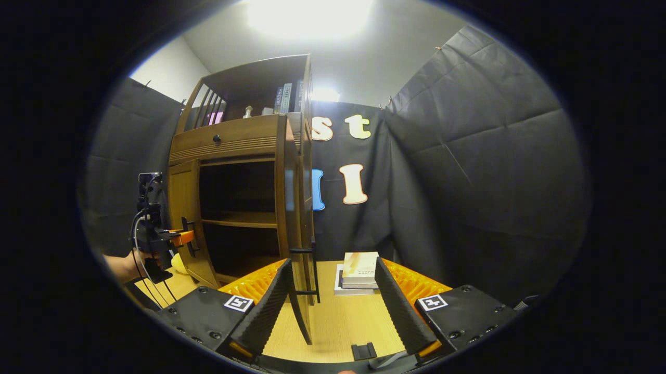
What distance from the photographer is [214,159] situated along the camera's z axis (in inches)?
17.32

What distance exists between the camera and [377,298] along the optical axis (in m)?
0.503

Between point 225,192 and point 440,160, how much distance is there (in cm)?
107.2

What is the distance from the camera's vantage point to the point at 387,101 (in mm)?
1324

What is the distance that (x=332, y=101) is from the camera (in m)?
1.303

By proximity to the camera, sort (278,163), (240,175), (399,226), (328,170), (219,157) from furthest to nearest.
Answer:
(328,170), (399,226), (240,175), (219,157), (278,163)

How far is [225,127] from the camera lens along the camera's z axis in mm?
443

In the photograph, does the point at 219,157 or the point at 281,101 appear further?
the point at 281,101

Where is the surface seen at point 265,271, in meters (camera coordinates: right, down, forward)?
(-0.056, 0.075, 0.114)

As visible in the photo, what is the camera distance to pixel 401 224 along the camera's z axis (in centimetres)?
93.7

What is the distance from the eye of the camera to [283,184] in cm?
17.8

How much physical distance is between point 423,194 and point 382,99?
115.1 centimetres

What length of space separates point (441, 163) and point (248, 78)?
40.98 inches

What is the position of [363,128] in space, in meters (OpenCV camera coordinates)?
(0.241, -0.580, 1.252)

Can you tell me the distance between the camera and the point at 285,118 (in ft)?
0.591

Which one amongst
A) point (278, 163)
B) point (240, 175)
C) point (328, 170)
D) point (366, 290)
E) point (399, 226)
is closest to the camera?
point (278, 163)

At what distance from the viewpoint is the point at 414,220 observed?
85.3 cm

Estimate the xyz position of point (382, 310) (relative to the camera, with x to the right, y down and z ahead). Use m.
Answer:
(0.169, 0.474, 0.422)

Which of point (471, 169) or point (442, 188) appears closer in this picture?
point (471, 169)

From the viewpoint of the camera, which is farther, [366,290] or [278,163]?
[366,290]

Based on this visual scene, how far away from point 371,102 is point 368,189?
0.946 meters

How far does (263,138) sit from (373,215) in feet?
3.061

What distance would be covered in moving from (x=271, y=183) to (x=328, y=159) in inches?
20.32
